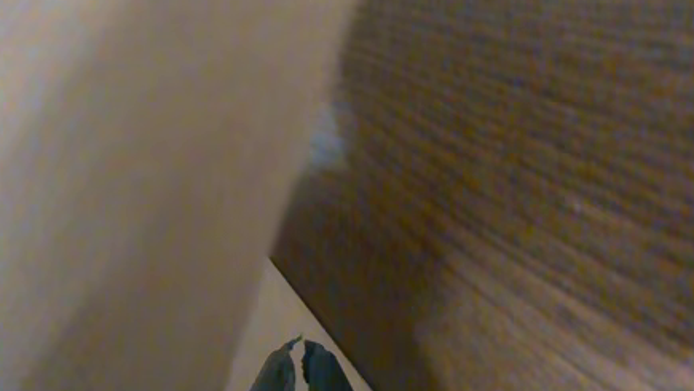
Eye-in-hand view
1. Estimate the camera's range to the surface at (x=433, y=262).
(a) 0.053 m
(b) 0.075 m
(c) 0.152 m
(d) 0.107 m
c
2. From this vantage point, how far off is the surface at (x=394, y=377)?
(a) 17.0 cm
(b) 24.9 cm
a
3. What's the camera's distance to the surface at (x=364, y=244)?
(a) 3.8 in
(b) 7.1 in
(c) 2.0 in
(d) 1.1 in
b
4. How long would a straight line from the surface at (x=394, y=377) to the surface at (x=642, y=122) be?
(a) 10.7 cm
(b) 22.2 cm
a
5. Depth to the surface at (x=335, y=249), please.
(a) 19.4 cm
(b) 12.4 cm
a
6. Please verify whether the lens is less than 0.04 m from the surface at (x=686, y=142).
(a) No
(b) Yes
a
